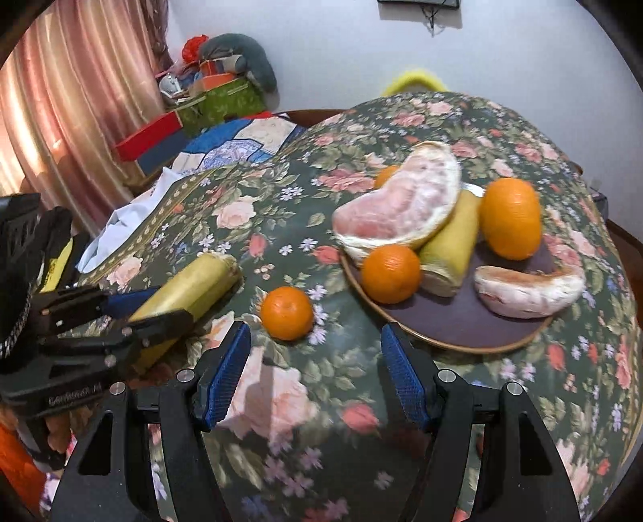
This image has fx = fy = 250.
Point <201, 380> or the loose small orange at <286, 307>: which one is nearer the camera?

point <201, 380>

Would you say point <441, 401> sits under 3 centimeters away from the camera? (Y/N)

N

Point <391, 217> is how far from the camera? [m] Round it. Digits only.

0.15

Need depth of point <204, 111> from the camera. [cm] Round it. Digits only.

115

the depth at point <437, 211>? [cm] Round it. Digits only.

15

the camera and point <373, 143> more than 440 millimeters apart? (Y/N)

N

